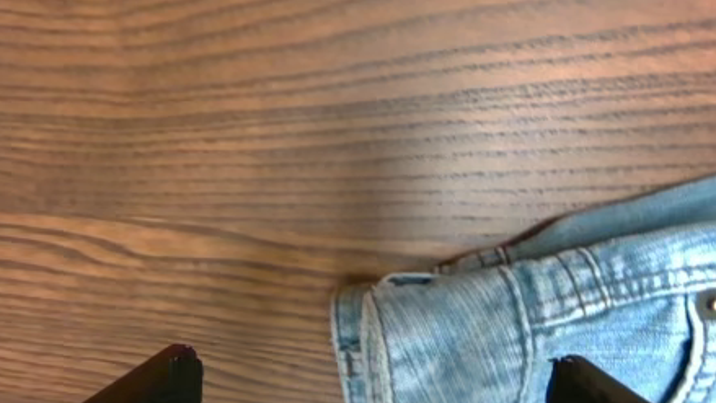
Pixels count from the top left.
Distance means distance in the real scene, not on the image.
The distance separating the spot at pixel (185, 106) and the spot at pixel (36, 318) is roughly 10 cm.
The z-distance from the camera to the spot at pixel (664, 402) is 20 cm.
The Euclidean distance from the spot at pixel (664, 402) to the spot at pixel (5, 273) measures 26 cm.
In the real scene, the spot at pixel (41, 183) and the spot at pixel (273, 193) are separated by 9 cm, point to point.
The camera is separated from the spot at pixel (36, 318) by 22 cm.
